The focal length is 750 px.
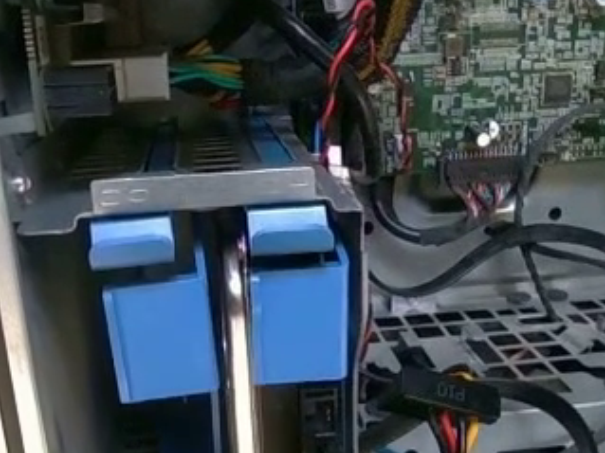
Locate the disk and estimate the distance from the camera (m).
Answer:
(298, 317), 0.158 m

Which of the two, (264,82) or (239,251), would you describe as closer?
(239,251)

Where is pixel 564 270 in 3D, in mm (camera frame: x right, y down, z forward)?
(115, 20, 334)

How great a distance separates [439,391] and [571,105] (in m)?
0.176

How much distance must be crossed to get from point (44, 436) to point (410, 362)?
16.1 cm

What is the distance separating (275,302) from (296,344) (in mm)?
11

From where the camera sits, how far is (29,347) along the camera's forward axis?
13.8 centimetres

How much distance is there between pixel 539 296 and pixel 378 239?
72 mm

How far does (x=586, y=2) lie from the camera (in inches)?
11.44

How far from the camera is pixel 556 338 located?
0.962 feet

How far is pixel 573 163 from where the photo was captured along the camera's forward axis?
0.320m

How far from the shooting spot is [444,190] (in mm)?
304

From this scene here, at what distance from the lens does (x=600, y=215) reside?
1.079 ft

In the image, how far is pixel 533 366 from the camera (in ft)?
0.890

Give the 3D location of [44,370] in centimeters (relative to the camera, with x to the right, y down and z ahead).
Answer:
(-5.3, 3.0, 15.0)

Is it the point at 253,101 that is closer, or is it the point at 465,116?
the point at 253,101

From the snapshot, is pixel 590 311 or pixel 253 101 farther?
pixel 590 311

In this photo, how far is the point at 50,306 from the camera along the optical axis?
157 mm
